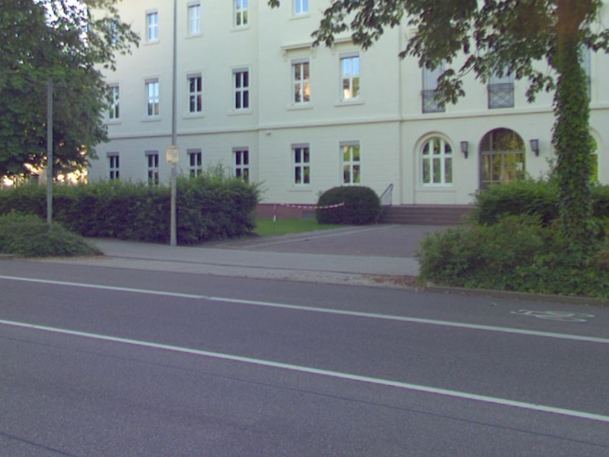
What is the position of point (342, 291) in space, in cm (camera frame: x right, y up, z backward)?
(54, -95, -1262)

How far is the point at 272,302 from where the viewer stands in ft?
35.7

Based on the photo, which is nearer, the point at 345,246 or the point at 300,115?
the point at 345,246

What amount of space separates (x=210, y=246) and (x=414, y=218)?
11828mm

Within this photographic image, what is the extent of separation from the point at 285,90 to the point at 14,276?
86.2 ft

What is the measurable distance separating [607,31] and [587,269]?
442 cm

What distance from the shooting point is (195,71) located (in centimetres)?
4150

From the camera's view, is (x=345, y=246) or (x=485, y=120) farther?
(x=485, y=120)

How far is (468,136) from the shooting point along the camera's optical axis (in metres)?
34.3

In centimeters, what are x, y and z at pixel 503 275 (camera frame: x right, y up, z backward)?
(296, -67, -1271)

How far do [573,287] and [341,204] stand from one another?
19.4 m

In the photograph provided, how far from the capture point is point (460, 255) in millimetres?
13098

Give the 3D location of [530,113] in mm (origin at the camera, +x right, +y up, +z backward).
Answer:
(8854, 4545, -33026)

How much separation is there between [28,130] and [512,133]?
20177 mm

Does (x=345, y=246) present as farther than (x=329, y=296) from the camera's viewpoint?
Yes

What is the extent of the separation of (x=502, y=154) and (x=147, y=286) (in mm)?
24243

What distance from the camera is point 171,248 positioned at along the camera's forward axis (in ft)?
73.1

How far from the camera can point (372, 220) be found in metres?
32.4

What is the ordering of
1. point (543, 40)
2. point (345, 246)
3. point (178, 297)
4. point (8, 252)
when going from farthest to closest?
1. point (345, 246)
2. point (8, 252)
3. point (543, 40)
4. point (178, 297)

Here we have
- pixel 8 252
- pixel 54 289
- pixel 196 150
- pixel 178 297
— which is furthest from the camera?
pixel 196 150

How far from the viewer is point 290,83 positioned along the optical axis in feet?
126

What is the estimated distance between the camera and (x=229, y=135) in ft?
133

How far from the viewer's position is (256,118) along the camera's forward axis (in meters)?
39.8
